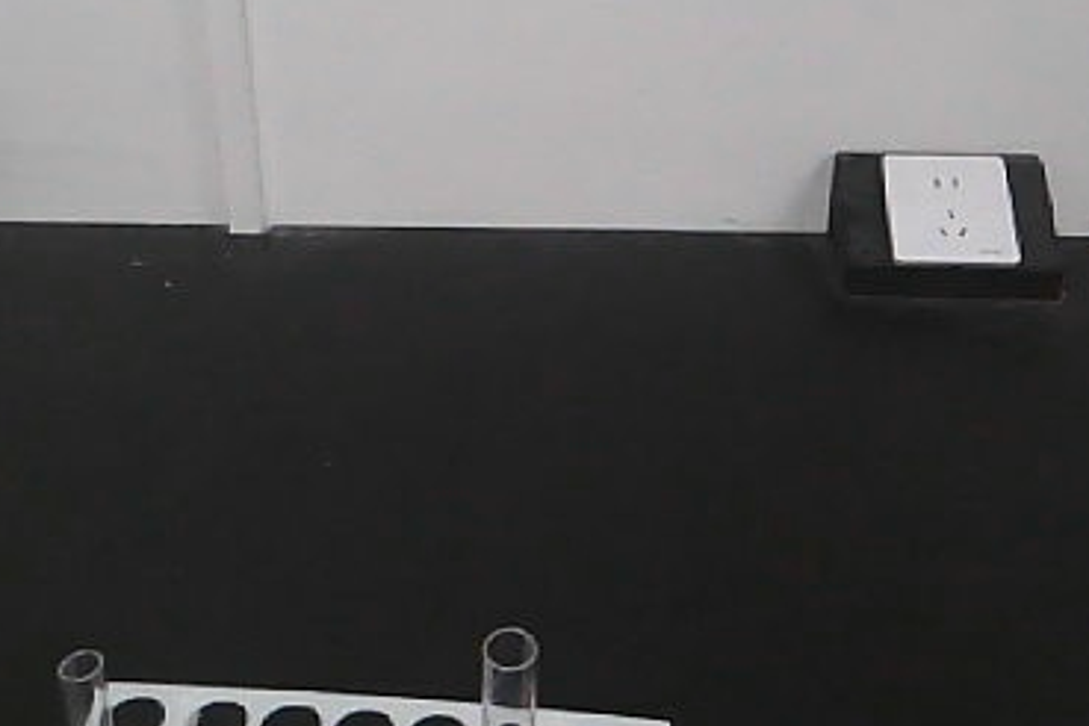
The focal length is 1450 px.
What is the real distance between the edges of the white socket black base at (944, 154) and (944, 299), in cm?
10.4
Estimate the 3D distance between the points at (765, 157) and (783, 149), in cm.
1.4
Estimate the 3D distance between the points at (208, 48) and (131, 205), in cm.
15.0
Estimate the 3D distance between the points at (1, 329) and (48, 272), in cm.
6.9
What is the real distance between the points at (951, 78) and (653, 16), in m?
0.22
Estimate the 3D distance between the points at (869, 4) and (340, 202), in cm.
41.1
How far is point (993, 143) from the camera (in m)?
1.05
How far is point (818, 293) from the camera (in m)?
1.01
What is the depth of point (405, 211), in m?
1.09
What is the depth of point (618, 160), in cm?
106.3
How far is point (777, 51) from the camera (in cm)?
102.2
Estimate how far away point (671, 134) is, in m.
1.06
